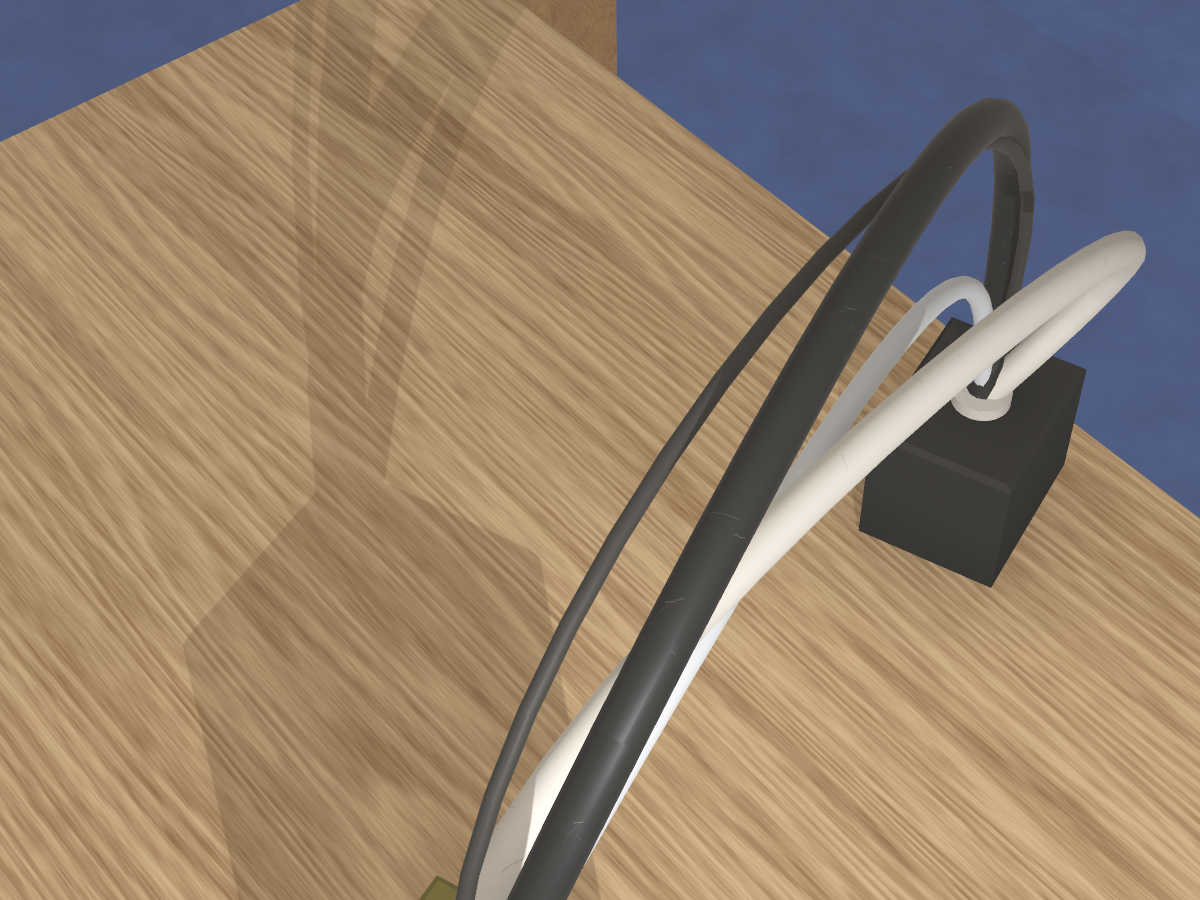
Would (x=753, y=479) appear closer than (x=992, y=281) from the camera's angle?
Yes

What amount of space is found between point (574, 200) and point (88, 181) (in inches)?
8.73

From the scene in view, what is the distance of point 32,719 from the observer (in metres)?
0.754

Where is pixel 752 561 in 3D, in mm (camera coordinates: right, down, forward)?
(37, 27, 512)

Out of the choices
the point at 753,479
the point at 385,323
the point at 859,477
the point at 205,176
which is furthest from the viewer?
the point at 205,176

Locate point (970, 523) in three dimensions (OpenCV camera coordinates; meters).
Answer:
(0.136, 0.027, 0.767)

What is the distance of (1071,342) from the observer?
1794 mm

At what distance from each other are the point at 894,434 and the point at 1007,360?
0.764ft

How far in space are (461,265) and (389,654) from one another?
0.208m

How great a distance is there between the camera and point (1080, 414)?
1739mm

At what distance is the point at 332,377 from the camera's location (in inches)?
34.06

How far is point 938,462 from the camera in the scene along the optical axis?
2.476 feet

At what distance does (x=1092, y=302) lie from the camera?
2.383 feet

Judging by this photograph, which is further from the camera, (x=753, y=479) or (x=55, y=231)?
(x=55, y=231)

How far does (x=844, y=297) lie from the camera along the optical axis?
46.4 centimetres

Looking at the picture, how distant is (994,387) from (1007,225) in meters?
0.081

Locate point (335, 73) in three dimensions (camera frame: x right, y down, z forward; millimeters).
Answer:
(-126, -180, 997)

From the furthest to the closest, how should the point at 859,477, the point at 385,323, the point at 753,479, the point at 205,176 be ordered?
the point at 205,176, the point at 385,323, the point at 859,477, the point at 753,479

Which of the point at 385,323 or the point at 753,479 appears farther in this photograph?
the point at 385,323

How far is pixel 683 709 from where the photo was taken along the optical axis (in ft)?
2.473

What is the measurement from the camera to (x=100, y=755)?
74.4cm

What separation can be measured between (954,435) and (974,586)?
6.5 cm

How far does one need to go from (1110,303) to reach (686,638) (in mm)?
1470
